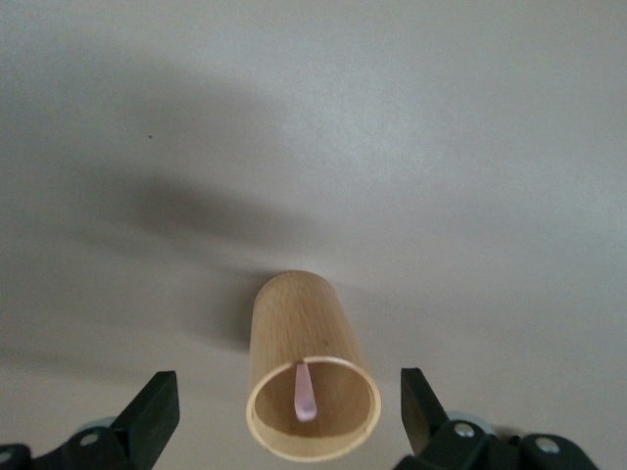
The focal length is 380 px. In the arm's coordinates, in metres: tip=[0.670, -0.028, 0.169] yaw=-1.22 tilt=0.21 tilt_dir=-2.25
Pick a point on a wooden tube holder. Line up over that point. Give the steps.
Wooden tube holder: pixel (301, 325)
Spot straight below the gripper: (279, 251)
Error right in the image ~ 0.011 m
Error up in the image ~ -0.023 m
Image right, in the arm's axes = (cos(yaw), sin(yaw)) = (cos(-1.22), sin(-1.22)) = (0.344, -0.939)
Image up, in the arm's axes = (-sin(yaw), cos(yaw)) = (0.939, 0.344)
Move = error right * image right + error up * image up = 0.011 * (0.344, -0.939) + (-0.023) * (0.939, 0.344) = (-0.018, -0.018) m
Target = tip + move = (0.670, -0.028) + (-0.018, -0.018) = (0.652, -0.046) m
Distance to move = sqrt((-0.018)**2 + (-0.018)**2) = 0.025 m
Lined up before moving (within 0.02 m)? 0.025 >= 0.02, so no
